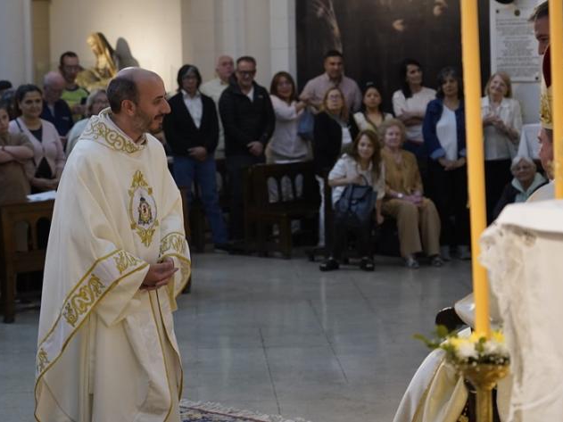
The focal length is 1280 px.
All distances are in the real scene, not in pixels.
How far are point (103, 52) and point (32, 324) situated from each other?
7919mm

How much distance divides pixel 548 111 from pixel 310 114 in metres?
9.28

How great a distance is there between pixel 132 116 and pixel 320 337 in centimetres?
357

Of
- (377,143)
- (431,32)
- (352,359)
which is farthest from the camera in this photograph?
(431,32)

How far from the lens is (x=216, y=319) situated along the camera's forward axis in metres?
9.28

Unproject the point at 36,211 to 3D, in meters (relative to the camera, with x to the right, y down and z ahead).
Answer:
(-1.81, 0.00, 9.47)

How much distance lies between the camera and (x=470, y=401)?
173 inches

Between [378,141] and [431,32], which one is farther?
[431,32]

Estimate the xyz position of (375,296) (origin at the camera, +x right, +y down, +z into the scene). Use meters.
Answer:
(0.74, 0.68, 10.16)

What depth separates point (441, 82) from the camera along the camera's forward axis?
12.4 metres

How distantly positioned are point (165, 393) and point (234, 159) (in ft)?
26.8

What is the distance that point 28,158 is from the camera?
10.1m

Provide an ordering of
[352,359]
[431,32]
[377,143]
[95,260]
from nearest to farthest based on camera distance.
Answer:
1. [95,260]
2. [352,359]
3. [377,143]
4. [431,32]

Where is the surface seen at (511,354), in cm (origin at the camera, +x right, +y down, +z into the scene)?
(42, 26, 234)

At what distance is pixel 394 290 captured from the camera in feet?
34.3

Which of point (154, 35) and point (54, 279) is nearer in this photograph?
point (54, 279)

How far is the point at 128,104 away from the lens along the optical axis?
5248 millimetres

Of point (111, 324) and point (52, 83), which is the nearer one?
point (111, 324)

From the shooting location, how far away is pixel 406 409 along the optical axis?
15.5 feet

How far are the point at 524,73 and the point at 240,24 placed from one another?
4304 mm

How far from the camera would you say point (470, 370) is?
7.31ft

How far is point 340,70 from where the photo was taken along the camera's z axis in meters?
13.9

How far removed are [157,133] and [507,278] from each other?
36.7 ft
